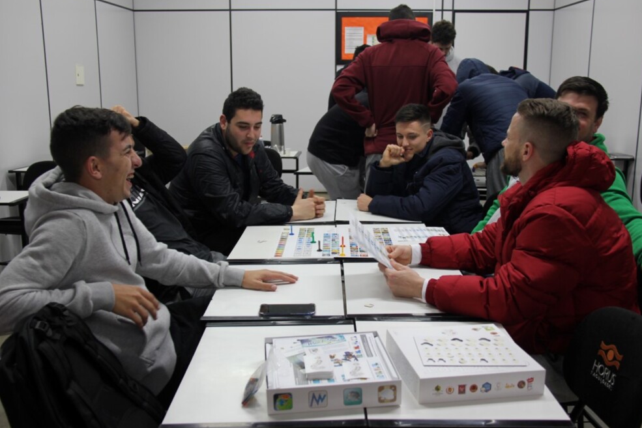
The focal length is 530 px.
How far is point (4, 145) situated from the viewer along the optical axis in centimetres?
379

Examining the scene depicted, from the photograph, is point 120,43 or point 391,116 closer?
point 391,116

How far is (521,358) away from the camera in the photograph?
1090mm

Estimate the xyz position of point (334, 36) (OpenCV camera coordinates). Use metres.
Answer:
(0.16, -2.12, 6.27)

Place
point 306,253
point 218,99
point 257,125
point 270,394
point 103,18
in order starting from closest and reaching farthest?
point 270,394, point 306,253, point 257,125, point 103,18, point 218,99

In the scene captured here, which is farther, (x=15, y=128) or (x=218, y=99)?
(x=218, y=99)

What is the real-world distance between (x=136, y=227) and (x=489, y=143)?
243 cm

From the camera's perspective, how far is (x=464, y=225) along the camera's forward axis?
267 centimetres

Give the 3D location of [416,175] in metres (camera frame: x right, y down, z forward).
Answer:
(0.50, -0.20, 2.77)

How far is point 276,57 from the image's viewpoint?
6317 millimetres

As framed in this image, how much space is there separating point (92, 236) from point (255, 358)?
0.51 meters

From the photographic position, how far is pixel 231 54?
20.8 feet

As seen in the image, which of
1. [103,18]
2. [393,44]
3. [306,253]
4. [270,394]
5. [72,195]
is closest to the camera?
[270,394]

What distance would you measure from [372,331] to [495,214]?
3.82ft

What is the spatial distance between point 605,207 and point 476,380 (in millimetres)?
746

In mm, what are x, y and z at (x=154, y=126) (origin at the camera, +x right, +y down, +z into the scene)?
(-790, -415, 2510)

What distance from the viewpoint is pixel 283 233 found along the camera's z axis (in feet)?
7.84

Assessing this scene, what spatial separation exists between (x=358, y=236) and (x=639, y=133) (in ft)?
12.5

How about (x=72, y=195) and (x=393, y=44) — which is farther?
(x=393, y=44)

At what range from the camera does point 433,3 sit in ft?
20.1

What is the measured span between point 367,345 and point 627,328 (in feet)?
2.15

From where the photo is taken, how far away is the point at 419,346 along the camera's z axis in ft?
3.73

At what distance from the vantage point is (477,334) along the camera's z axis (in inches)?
47.5
